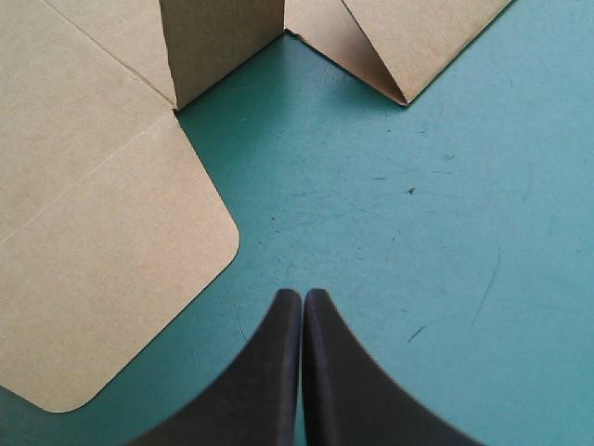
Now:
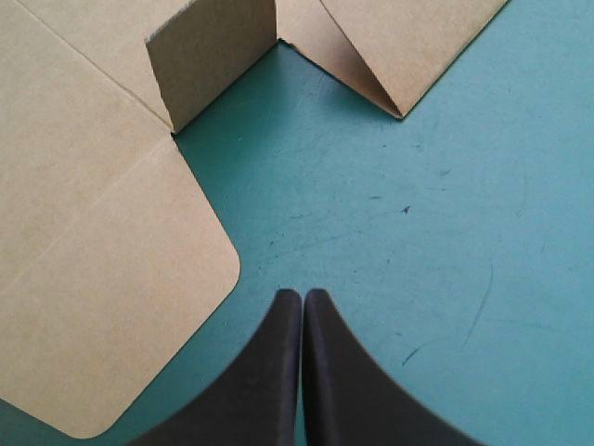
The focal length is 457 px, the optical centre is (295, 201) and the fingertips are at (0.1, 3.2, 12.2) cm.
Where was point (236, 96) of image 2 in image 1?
[241, 79]
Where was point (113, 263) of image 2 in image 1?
[105, 232]
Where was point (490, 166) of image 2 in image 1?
[495, 153]
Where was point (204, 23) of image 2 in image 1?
out of view
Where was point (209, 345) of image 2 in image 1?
[203, 316]
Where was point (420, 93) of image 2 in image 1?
[425, 83]
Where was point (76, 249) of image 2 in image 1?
[67, 217]
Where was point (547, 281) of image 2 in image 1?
[555, 262]
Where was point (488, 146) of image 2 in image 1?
[493, 134]
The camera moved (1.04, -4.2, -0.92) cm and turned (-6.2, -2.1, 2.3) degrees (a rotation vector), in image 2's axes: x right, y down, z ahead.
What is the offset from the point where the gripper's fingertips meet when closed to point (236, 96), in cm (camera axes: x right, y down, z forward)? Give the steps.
Same point in image 1: (241, 79)
Lens distortion: small
Without the rotation = (241, 79) rotated by (6.2, 2.1, -2.3) degrees = (250, 27)
Disparity in y = 27 - 96 = -69 px
Pixels from centre = 27 - 201 = -174 px
Depth = (focal length · move down - pixels from centre · move ahead) / disparity = (457 · (-4.2) - (-174) · (-0.92)) / (-69) = (-1919.4 - 160.08) / (-69) = -2079.48 / (-69) = 30.1 cm
Right of the camera = (x - centre x) · depth / focal length = (236 - 295) · 30.1 / 457 = -3.9 cm
Down from the camera = (y - centre y) · depth / focal length = (96 - 201) · 30.1 / 457 = -6.9 cm
From the fingertips = (right, down, depth) - fingertips = (-3.9, -6.9, 30.1) - (0.1, 3.2, 12.2) = (-4.0, -10.1, 17.9) cm
Would the fingertips close on that exact spot? no
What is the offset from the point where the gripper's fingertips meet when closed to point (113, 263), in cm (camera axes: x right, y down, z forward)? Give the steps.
Same point in image 1: (105, 232)
Lens distortion: small
Without the rotation = (105, 232) rotated by (6.2, 2.1, -2.3) degrees = (125, 190)
Disparity in y = 190 - 263 = -73 px
Pixels from centre = 190 - 201 = -11 px
Depth = (focal length · move down - pixels from centre · move ahead) / disparity = (457 · (-4.2) - (-11) · (-0.92)) / (-73) = (-1919.4 - 10.12) / (-73) = -1929.52 / (-73) = 26.4 cm
Right of the camera = (x - centre x) · depth / focal length = (113 - 295) · 26.4 / 457 = -10.5 cm
Down from the camera = (y - centre y) · depth / focal length = (263 - 201) · 26.4 / 457 = 3.6 cm
From the fingertips = (right, down, depth) - fingertips = (-10.5, 3.6, 26.4) - (0.1, 3.2, 12.2) = (-10.6, 0.4, 14.2) cm
Would the fingertips close on that exact spot? no
